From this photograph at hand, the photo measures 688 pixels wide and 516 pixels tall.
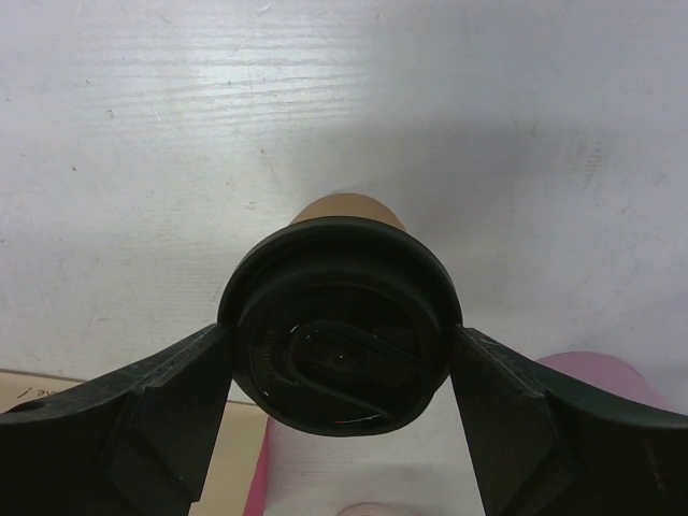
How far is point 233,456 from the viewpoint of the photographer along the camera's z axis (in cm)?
25.9

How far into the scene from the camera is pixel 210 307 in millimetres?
260

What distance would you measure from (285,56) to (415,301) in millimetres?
139

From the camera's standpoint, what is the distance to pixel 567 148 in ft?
0.691

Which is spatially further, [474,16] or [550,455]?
[474,16]

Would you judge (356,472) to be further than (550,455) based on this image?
Yes

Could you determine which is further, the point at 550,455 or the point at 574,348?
the point at 574,348

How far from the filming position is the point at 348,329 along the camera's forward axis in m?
0.136

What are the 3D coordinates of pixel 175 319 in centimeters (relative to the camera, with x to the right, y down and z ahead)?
(-10.4, 4.0, 26.4)

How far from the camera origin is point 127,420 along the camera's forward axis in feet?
0.252

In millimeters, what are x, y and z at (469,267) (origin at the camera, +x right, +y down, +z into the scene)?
(72, 6, 239)

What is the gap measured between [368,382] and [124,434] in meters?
0.086

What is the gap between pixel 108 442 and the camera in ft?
0.239

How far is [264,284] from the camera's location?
0.434ft

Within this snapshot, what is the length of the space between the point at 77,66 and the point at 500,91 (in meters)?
0.207

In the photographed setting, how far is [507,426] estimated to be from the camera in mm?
87

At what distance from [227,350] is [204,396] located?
2.1 cm

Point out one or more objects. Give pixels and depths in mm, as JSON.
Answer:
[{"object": "takeout coffee", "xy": [341, 282], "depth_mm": 128}]
